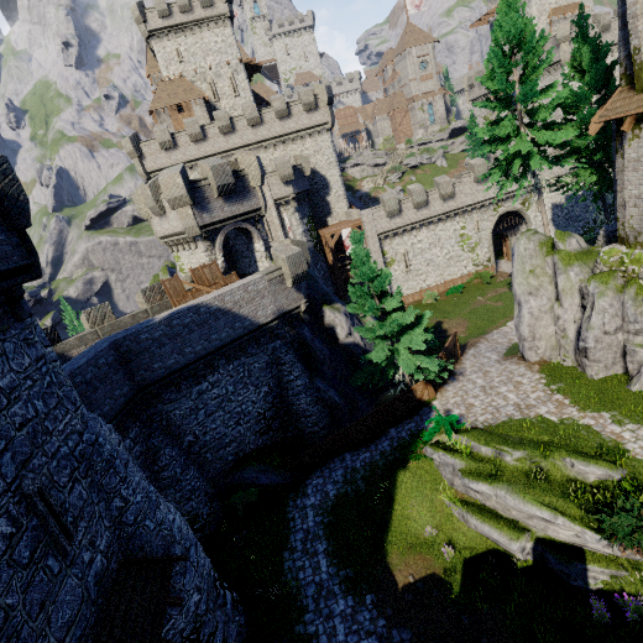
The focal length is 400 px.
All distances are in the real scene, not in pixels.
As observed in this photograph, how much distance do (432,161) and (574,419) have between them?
218ft

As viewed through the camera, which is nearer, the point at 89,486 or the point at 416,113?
the point at 89,486

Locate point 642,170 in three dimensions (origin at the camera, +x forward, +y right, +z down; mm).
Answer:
(16333, 13217, -6249)

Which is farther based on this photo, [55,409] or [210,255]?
[210,255]

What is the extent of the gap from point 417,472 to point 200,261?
57.9ft

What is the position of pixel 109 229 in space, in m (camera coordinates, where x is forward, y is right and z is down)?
(79.73, -42.80, -18.64)

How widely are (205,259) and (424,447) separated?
54.6 feet

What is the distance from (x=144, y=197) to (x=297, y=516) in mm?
20672

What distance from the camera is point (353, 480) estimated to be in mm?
19760

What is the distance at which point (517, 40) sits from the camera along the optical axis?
64.1ft

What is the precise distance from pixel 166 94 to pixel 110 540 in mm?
51358

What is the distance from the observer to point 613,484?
13377 mm

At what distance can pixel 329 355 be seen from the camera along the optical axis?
978 inches

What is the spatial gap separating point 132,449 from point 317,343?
1160cm

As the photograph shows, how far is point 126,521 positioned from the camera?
11549mm

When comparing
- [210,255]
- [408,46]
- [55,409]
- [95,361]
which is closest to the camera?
[55,409]

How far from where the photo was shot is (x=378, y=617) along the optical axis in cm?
1368

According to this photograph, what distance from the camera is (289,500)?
66.2ft

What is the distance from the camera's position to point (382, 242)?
40889 millimetres

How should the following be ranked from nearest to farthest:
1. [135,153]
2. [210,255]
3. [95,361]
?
[95,361] < [210,255] < [135,153]

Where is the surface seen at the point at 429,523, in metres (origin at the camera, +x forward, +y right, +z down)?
(16.19, 4.42, 8.25)

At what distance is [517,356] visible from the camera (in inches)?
929

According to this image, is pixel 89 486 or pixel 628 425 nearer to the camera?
pixel 89 486
